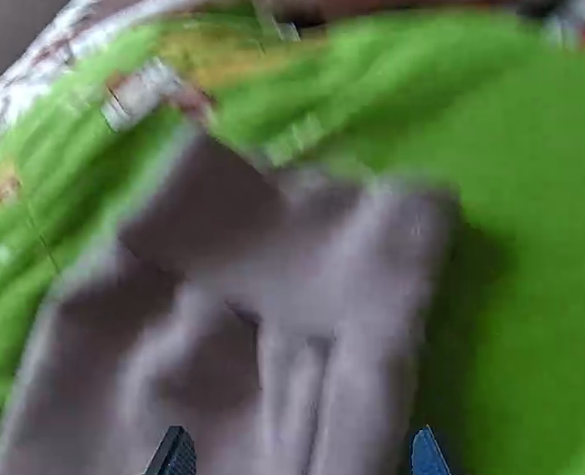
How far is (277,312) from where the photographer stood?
0.186 meters

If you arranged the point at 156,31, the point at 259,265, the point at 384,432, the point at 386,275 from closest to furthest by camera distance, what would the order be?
1. the point at 384,432
2. the point at 386,275
3. the point at 259,265
4. the point at 156,31

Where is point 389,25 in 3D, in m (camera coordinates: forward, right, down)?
(0.275, 0.054, -0.122)

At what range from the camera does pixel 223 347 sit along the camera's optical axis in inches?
7.50

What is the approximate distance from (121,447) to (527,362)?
0.504ft

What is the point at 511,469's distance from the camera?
121mm

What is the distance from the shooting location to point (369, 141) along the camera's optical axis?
21.7 cm

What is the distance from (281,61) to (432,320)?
0.615 feet

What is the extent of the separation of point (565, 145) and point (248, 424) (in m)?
0.154

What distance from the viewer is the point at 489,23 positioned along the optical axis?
244 mm

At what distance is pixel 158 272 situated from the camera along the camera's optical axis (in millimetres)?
223

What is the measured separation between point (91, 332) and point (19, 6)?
1.881 meters

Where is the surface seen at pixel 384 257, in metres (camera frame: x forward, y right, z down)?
(0.175, 0.031, 0.007)

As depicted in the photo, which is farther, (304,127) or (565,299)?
(304,127)

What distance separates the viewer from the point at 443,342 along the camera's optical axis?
0.154 meters

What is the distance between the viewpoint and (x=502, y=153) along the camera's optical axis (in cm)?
18.3

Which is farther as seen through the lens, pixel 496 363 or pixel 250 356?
pixel 250 356

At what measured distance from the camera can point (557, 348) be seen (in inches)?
5.32

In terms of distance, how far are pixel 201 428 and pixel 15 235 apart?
0.200 m

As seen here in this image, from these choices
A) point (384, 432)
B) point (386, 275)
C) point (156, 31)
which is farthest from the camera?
point (156, 31)

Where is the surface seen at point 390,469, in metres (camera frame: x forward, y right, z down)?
(0.133, 0.028, 0.065)

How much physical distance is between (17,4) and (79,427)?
1.912 meters

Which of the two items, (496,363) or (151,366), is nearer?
(496,363)
